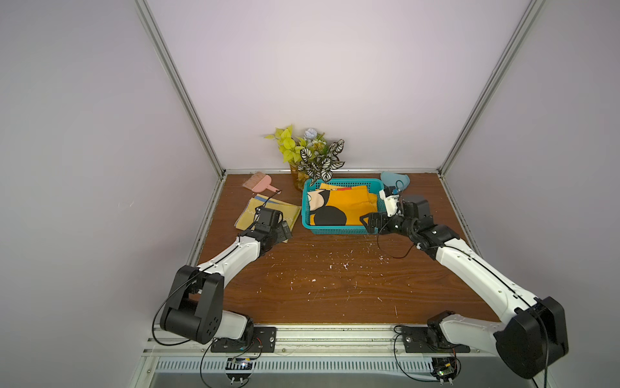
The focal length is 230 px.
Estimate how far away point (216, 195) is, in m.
1.19
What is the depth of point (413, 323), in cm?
77.9
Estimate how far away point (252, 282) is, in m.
0.88
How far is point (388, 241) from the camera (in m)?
0.98
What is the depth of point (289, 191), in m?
1.15
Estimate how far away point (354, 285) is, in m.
0.86
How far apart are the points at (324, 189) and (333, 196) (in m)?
0.05
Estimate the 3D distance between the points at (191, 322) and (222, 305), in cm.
5.7
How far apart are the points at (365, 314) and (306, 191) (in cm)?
52.4
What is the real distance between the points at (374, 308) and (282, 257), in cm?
38.8
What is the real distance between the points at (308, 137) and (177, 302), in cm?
73.1
